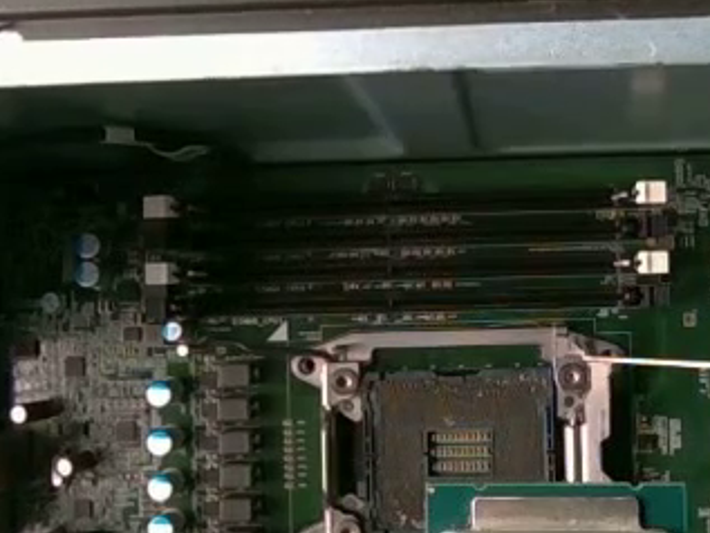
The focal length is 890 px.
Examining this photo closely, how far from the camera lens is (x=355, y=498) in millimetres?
279

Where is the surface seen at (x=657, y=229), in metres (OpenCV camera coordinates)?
(0.091, -0.011, 0.257)

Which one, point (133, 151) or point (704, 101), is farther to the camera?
point (133, 151)

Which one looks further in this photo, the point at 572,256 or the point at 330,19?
the point at 572,256

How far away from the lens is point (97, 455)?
0.976 feet

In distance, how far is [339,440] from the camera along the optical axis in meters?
0.281

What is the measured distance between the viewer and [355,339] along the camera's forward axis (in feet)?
0.923

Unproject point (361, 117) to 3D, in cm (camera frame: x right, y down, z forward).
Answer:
(0.2, -3.8, 22.9)

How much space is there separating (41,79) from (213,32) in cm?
2.7

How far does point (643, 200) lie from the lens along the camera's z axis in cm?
25.2

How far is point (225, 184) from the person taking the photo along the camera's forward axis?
29.1cm

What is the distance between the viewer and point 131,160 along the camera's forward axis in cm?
28.1

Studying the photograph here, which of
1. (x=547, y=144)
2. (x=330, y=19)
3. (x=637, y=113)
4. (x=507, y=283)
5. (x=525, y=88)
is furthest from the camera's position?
(x=507, y=283)

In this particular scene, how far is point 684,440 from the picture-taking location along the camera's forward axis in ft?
0.862

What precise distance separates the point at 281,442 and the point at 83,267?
0.276ft

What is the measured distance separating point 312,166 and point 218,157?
0.095 ft

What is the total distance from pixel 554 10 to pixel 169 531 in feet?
0.726
